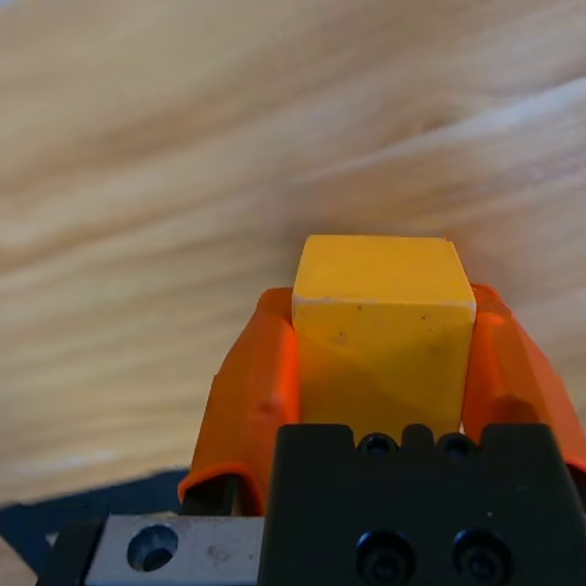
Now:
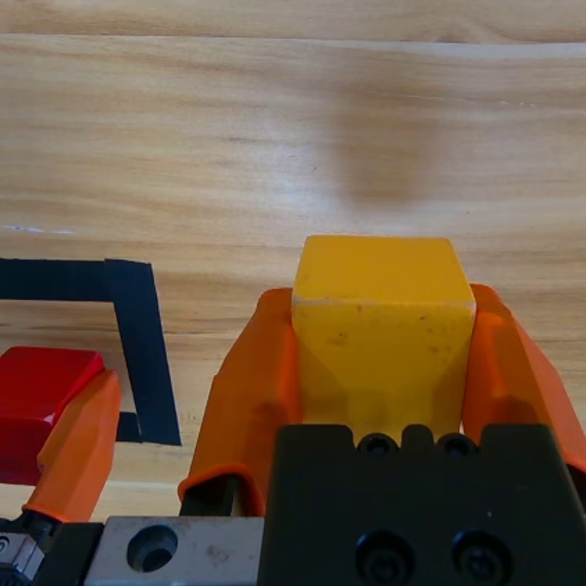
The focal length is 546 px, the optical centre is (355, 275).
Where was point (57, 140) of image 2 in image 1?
[58, 372]
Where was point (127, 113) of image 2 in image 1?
[112, 325]
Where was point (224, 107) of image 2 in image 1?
[207, 288]
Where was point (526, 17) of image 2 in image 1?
[530, 60]
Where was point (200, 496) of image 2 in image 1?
on the gripper
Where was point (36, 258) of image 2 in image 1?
[86, 488]
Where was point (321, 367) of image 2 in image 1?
moved
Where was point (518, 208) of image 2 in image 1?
out of view
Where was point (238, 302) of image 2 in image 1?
hidden
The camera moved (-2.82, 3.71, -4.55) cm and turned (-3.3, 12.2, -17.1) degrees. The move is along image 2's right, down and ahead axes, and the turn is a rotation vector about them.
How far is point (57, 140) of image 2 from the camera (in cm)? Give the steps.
Same point in image 1: (58, 372)
Lens distortion: small
Corrected for the turn = (58, 372) rotated by (3.3, -12.2, 17.1) degrees = (-126, 228)
Parallax in x = -126 - 57 = -183 px
Pixels from centre = -126 - 355 = -481 px
Depth = (focal length * move right - pixels from centre * move ahead) / parallax = (546 * (-2.82) - (-481) * (-4.55)) / (-183) = (-1539.72 - 2188.55) / (-183) = -3728.27 / (-183) = 20.4 cm
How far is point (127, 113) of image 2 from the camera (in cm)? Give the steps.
Same point in image 1: (112, 325)
Lens distortion: small
Corrected for the turn = (112, 325) rotated by (3.3, -12.2, 17.1) degrees = (-43, 196)
Parallax in x = -43 - 127 = -170 px
Pixels from centre = -43 - 355 = -398 px
Depth = (focal length * move right - pixels from centre * move ahead) / parallax = (546 * (-2.82) - (-398) * (-4.55)) / (-170) = (-1539.72 - 1810.9) / (-170) = -3350.62 / (-170) = 19.7 cm
